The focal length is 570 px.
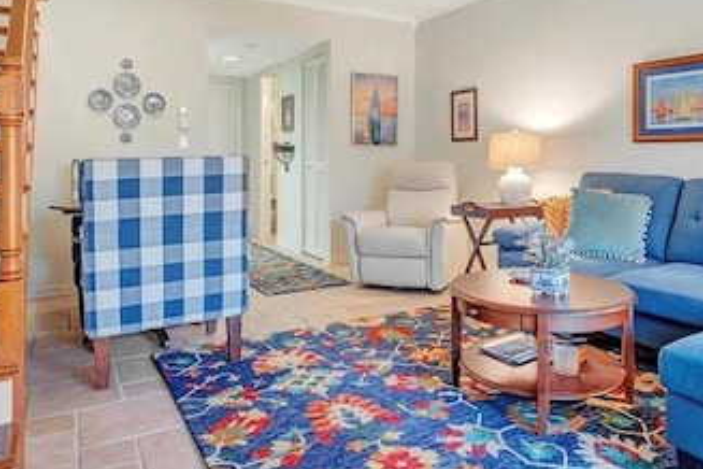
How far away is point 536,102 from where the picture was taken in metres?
4.21

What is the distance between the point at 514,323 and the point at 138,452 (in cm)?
141

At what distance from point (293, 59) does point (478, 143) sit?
8.14 feet

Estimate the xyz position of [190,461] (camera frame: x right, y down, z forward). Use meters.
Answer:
(-0.53, 0.75, 2.13)

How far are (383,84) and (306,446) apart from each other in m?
4.07

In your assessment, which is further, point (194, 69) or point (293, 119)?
point (293, 119)

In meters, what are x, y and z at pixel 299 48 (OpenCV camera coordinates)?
(-0.52, -1.93, 5.70)

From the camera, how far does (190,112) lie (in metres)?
4.75

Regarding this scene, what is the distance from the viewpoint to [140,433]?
234cm

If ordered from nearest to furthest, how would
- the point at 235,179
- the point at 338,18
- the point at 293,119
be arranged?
the point at 235,179 → the point at 338,18 → the point at 293,119

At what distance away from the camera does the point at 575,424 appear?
223 cm

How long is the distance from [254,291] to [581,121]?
2.74 metres

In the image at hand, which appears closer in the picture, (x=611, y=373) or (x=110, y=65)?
(x=611, y=373)

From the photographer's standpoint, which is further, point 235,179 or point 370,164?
point 370,164

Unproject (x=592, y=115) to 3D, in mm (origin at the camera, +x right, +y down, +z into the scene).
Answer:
(1683, -839, 3777)

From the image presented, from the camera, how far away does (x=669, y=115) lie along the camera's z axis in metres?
3.25

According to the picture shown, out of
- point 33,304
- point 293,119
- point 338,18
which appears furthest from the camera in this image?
point 293,119

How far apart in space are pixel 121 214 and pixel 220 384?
878 millimetres

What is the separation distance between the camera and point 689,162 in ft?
10.6

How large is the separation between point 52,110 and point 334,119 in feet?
7.54

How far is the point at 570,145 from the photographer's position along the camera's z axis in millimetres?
3972

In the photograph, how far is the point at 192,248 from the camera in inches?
111

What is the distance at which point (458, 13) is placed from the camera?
16.3 ft
